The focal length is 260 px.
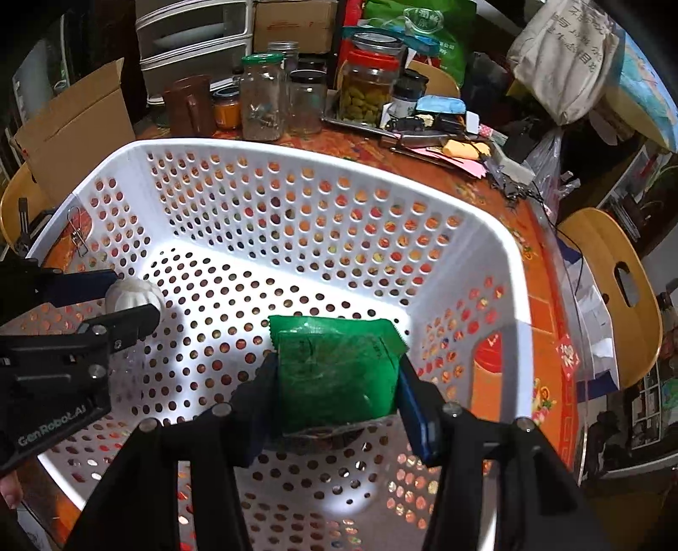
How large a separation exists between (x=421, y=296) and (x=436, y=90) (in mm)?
765

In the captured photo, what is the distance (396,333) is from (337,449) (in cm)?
10.2

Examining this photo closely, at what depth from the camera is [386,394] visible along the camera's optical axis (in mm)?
101

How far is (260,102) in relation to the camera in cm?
29.0

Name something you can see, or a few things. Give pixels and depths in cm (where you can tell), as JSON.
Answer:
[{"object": "green packet", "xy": [336, 372], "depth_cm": 10.4}, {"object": "cardboard box", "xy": [80, 127]}, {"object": "white perforated basket", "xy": [271, 148], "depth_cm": 14.0}]

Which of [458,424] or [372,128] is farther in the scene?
[372,128]

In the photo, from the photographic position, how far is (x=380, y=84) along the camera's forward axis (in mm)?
322

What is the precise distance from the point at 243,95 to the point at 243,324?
329 mm

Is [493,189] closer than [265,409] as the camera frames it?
No

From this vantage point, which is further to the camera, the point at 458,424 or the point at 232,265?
the point at 232,265

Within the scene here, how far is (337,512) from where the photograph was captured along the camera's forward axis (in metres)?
0.137

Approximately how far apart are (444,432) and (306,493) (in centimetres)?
13.5

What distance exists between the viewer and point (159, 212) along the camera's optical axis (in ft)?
0.655

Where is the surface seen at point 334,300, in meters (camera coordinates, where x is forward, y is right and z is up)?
(0.221, 0.000, -0.008)

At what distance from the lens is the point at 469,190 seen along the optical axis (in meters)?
0.355

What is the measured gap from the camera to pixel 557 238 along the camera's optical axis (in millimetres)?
351

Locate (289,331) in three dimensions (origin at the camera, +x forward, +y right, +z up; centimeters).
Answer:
(12.5, -2.3, -2.0)

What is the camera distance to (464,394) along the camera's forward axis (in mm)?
119
